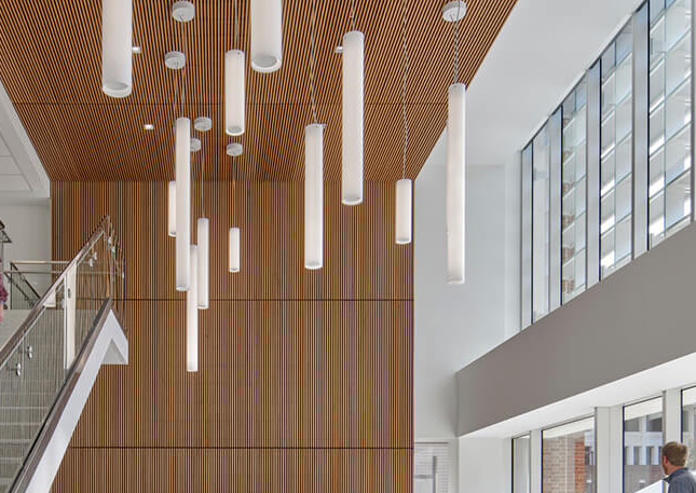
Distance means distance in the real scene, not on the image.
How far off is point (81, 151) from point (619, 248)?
684 centimetres

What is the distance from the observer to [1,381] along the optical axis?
6.21m

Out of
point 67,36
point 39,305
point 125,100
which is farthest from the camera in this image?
point 125,100

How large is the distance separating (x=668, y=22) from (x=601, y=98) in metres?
2.02

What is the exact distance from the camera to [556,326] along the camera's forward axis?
12110 millimetres

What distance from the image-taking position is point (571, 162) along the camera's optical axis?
47.1ft

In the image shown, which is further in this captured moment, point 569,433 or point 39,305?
point 569,433

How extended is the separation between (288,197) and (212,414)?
334 cm

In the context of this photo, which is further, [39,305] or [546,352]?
[546,352]

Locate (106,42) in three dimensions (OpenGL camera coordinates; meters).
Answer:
(-1.13, 0.95, -4.96)

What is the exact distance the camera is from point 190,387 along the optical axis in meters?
14.9

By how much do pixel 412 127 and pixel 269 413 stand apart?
15.1ft

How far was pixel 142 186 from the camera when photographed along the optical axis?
15.3m

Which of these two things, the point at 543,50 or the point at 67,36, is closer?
the point at 67,36

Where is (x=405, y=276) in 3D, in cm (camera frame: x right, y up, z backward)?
(82, -45, -1560)

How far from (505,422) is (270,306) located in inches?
147

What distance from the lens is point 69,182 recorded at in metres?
15.2

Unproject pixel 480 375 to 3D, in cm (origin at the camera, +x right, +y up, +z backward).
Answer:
(182, -180, -1478)

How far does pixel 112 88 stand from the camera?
501 cm

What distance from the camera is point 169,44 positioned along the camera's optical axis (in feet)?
34.4

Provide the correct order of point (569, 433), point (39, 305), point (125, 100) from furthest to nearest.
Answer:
point (569, 433) → point (125, 100) → point (39, 305)

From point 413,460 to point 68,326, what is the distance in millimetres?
7377

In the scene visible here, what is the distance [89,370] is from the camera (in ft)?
32.7
